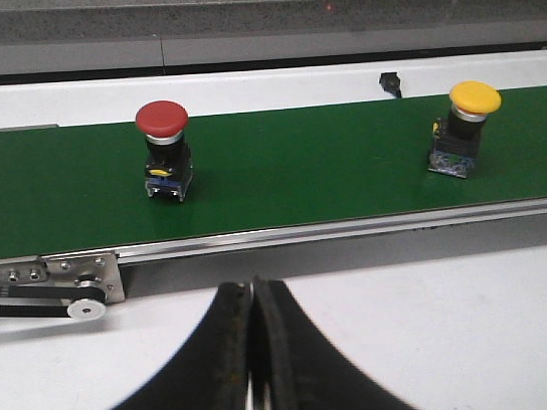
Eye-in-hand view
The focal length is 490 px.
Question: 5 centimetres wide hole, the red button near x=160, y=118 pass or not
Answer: yes

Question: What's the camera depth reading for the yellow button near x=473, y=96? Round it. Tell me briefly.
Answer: Estimated at 38 centimetres.

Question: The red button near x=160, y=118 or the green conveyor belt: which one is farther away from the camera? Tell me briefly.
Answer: That would be the green conveyor belt.

